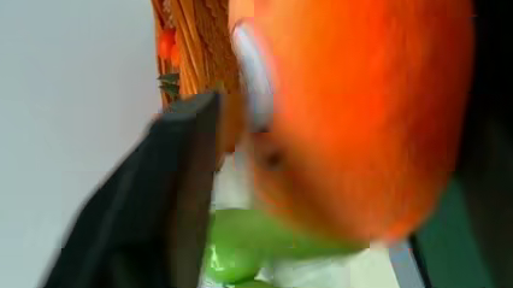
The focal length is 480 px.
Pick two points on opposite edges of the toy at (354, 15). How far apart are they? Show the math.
True size ≈ 4.7 cm
Edges: (229, 15), (473, 15)
Apparent size = 473 - 229 = 244 px
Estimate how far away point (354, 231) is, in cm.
8.3
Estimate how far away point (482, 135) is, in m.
0.084
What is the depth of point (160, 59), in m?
0.596
